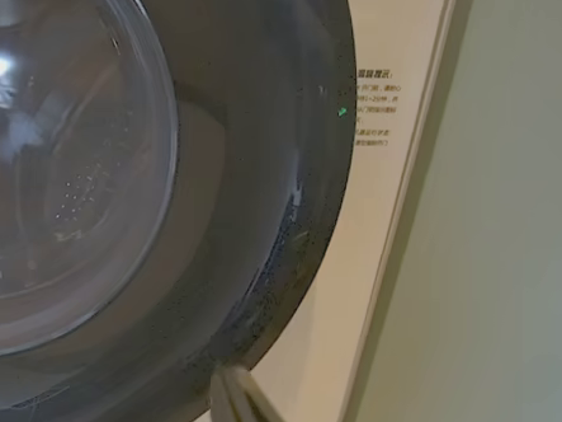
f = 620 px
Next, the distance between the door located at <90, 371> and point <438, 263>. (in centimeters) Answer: roughly 25.3 centimetres
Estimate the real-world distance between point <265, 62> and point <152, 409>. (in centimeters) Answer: Estimated: 23.4 centimetres.
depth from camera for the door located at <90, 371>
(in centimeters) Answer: 40.8 centimetres or so.
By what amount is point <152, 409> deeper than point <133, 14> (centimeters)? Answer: Just about 6.0 centimetres.
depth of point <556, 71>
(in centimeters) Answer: The camera is 44.9 centimetres from point <556, 71>.
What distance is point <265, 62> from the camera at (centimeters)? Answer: That's 36.4 centimetres.
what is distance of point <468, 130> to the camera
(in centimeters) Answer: It's roughly 44.8 centimetres from the lens.
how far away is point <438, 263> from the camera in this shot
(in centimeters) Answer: 48.2 centimetres.
